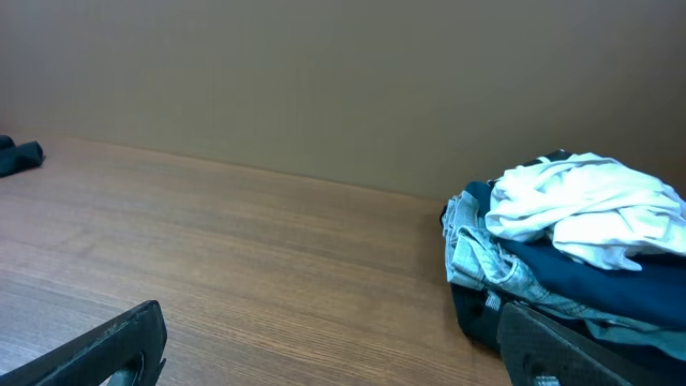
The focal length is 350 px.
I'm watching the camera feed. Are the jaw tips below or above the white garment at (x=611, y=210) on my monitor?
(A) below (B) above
A
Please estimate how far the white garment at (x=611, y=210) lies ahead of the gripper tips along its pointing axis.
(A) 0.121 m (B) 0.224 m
B
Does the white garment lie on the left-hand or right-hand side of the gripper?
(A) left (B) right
B
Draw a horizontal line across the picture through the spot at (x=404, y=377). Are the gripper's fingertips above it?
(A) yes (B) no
A
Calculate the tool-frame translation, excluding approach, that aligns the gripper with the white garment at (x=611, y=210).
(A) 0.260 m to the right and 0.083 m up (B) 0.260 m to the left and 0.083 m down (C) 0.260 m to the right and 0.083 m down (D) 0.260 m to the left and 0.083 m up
C
